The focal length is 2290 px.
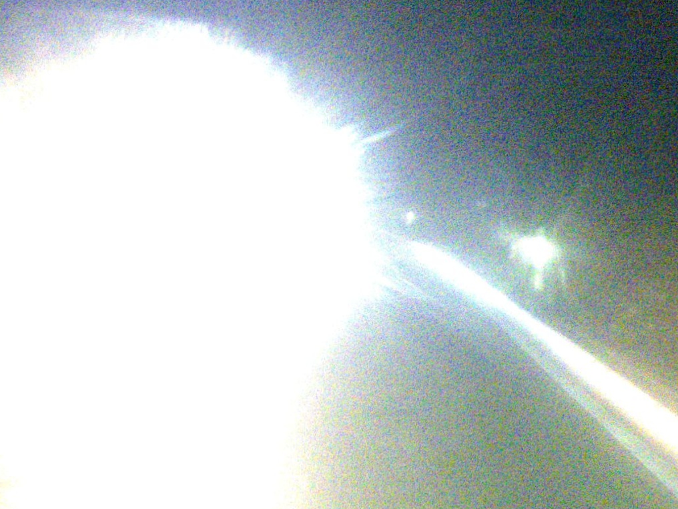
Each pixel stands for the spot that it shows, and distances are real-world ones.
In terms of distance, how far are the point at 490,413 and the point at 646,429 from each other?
126 cm

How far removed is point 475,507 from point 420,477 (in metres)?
1.28

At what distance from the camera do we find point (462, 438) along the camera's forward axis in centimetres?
1416

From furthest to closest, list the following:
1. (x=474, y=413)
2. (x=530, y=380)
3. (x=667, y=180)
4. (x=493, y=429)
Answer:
(x=667, y=180)
(x=530, y=380)
(x=474, y=413)
(x=493, y=429)

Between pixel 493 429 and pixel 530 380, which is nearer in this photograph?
pixel 493 429

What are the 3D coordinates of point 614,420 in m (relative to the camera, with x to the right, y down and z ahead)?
(1.88, 1.12, 15.55)

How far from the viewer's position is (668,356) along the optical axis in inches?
761

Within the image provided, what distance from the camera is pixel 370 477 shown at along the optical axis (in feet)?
40.6

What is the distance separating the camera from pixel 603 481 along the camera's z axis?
476 inches

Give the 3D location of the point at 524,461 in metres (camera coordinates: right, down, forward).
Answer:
(1.06, 1.17, 13.07)

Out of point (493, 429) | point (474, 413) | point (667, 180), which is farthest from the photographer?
point (667, 180)

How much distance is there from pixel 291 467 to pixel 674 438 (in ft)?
8.33

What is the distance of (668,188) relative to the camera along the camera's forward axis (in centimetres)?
4180

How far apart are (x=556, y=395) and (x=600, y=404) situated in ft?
3.27

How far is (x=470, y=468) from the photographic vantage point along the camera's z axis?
12.7 m

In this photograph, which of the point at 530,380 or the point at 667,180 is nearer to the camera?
the point at 530,380

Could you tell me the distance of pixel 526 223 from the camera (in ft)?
110

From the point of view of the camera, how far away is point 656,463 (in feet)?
42.9

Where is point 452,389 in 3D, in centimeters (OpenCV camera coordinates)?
(88, 104, 1776)

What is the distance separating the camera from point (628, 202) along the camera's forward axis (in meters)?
45.1

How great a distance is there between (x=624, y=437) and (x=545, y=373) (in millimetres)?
5019

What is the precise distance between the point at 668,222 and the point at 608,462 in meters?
22.2
